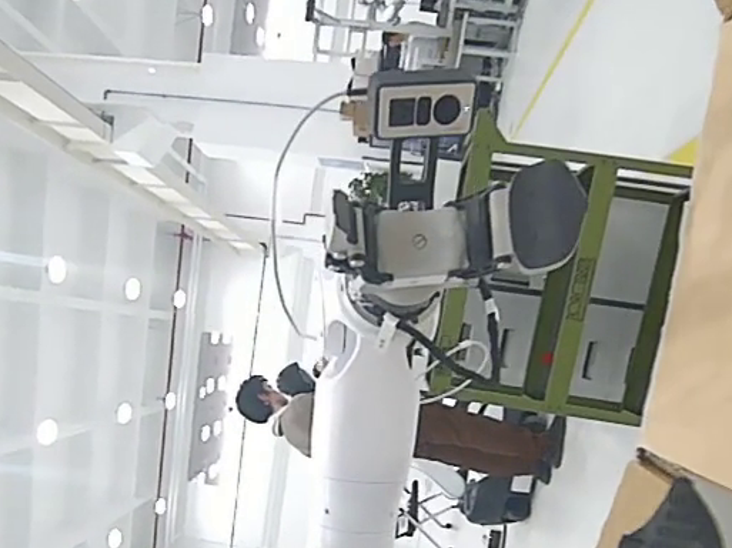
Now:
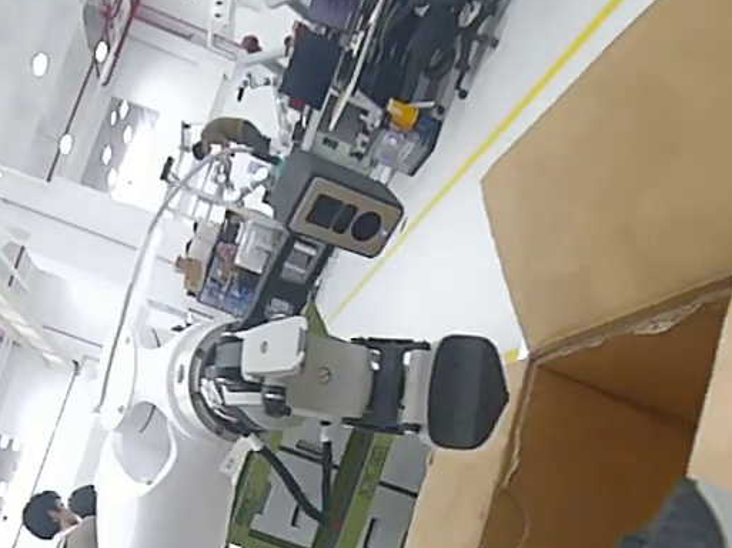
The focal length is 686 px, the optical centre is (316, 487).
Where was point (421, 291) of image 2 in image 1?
[618, 58]
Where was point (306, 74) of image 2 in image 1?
out of view
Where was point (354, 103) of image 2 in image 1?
out of view
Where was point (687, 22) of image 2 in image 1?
out of view
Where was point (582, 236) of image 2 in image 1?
out of view
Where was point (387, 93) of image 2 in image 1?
out of view
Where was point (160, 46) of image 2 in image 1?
out of view
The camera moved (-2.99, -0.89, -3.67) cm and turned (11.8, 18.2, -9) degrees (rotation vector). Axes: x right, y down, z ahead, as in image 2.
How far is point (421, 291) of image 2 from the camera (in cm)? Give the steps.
Match in image 1: (618, 58)
Lens distortion: too large to triangulate
Estimated depth: about 339.6 cm
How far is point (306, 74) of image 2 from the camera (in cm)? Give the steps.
Match in image 1: out of view, so can't triangulate
Estimated depth: about 401.1 cm
